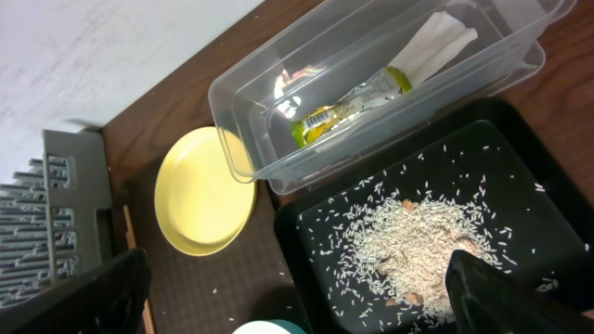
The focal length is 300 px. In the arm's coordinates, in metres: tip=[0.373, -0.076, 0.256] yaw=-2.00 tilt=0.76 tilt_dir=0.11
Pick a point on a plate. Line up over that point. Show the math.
Plate: at (202, 200)
Where the gripper would land: (401, 242)
Gap right in the picture ≈ -0.277 m
Gap up in the picture ≈ 0.053 m
Picture right, in the arm's axes = (cos(yaw), sin(yaw)) = (cos(-2.00), sin(-2.00)) = (-0.416, -0.909)
Picture up, in the arm's axes = (-sin(yaw), cos(yaw)) = (0.909, -0.416)
Move = gap right × picture right + gap up × picture up = -0.277 × (-0.416, -0.909) + 0.053 × (0.909, -0.416) = (0.163, 0.230) m
New position = tip + move = (0.373, -0.076) + (0.163, 0.230) = (0.536, 0.154) m
Distance to move = √(0.163² + 0.230²) = 0.282 m
Already lined up (within 0.02 m)? 0.282 ≥ 0.02, so no
